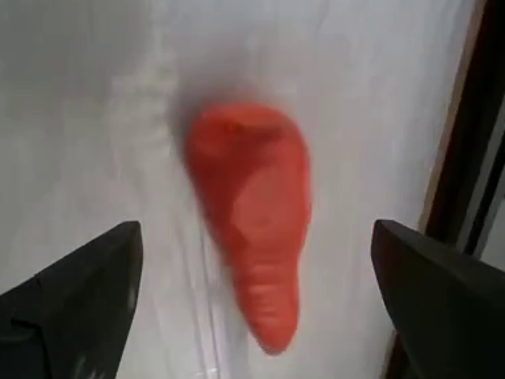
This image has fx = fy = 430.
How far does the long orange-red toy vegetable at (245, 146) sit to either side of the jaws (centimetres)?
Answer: left by 0.2 cm
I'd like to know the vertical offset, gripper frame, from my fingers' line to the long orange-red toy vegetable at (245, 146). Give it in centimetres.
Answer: up by 1.6 cm
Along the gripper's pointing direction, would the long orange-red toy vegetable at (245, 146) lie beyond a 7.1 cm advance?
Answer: no
